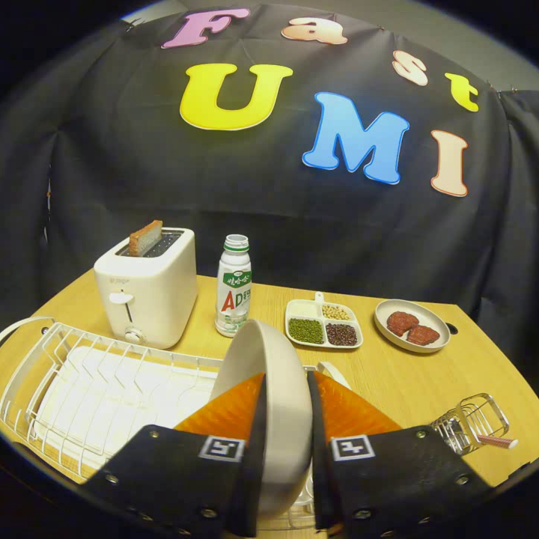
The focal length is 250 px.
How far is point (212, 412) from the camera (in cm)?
8.7
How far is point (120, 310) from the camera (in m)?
0.280
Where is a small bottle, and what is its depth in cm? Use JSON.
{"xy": [234, 285], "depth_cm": 35.2}
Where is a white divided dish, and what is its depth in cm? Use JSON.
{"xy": [323, 323], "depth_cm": 48.7}
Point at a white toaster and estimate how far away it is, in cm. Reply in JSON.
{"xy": [147, 289], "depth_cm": 27.8}
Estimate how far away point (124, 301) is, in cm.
26.6
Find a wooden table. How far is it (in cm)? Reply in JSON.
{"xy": [406, 381], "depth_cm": 36.4}
